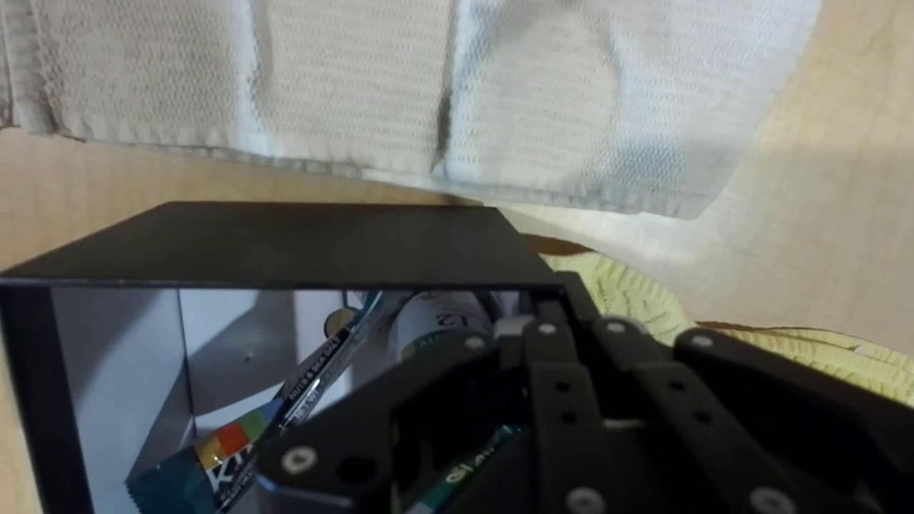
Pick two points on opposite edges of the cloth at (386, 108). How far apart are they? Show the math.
True size: about 32.9 cm
Edge pixels: (14, 108), (766, 108)
Apparent size = 766 - 14 = 752 px
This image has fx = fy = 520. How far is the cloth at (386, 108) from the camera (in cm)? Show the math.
Depth = focal length * true size / apparent size = 520 * 32.9 / 752 = 22.8 cm
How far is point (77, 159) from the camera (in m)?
0.222
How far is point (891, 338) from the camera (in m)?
0.331
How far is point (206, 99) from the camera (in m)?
0.216
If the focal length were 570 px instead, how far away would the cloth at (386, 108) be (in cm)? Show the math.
Depth = focal length * true size / apparent size = 570 * 32.9 / 752 = 24.9 cm
